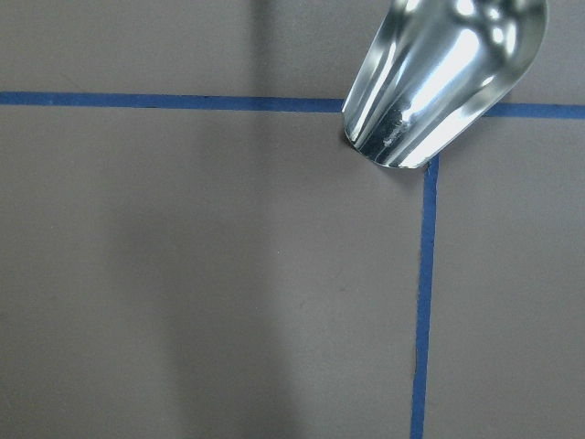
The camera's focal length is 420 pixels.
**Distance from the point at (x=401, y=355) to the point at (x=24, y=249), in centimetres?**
30.5 centimetres

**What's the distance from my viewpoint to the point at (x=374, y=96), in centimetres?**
29.2 centimetres

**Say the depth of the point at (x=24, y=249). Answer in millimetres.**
329 millimetres

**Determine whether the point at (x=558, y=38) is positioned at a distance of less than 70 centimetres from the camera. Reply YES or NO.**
YES

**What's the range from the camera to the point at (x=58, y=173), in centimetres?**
32.4 centimetres

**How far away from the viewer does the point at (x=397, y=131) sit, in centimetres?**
29.5 centimetres

